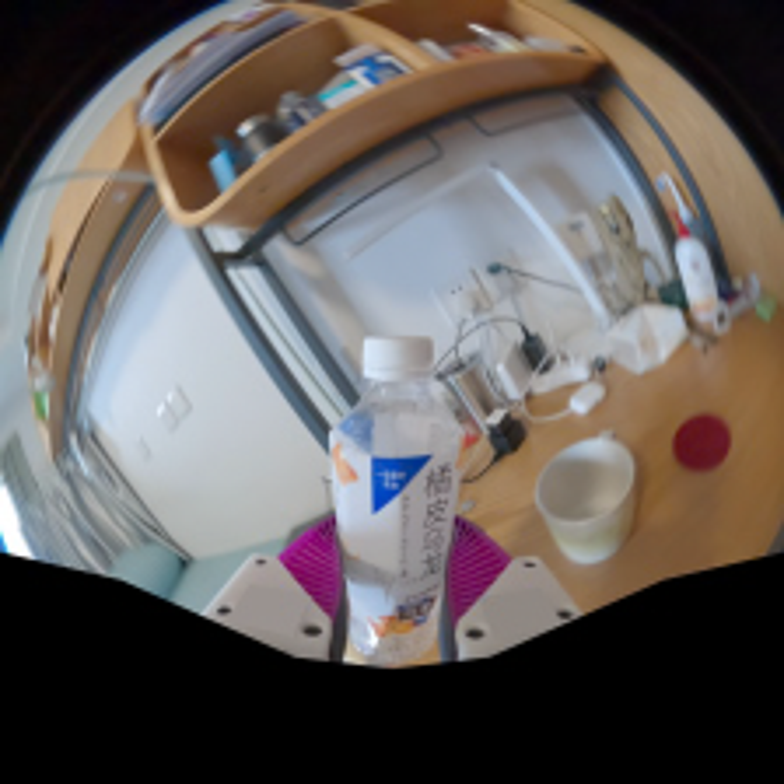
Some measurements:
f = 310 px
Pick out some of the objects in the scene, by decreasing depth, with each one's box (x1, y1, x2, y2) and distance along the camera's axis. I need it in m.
- black power adapter: [522, 332, 553, 371], 0.470 m
- white power strip: [532, 357, 592, 396], 0.446 m
- black power adapter: [486, 410, 525, 458], 0.411 m
- white mug: [536, 434, 637, 564], 0.243 m

